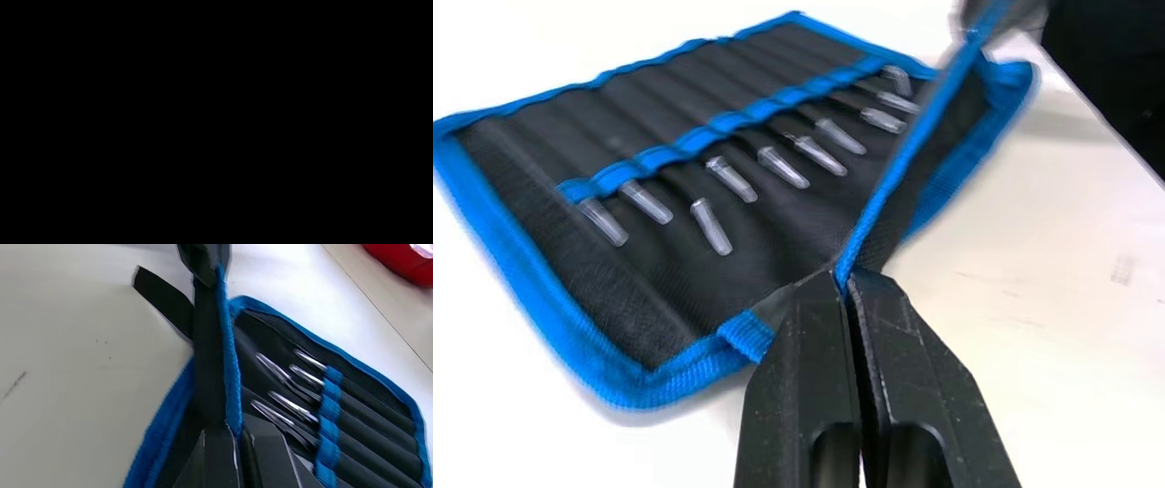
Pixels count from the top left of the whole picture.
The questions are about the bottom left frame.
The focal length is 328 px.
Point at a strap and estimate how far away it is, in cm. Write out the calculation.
Location: (164, 297)
Endpoints: (156, 310), (177, 289)
Apparent span = sqrt((177 - 156)^2 + (310 - 289)^2) = 30 px
Actual span ≈ 1.9 cm
Depth = focal length * actual span / apparent span = 328 * 1.9 / 30 = 20.8 cm
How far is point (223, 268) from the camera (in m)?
0.178
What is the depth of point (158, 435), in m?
0.141
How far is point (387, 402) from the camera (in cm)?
23.3
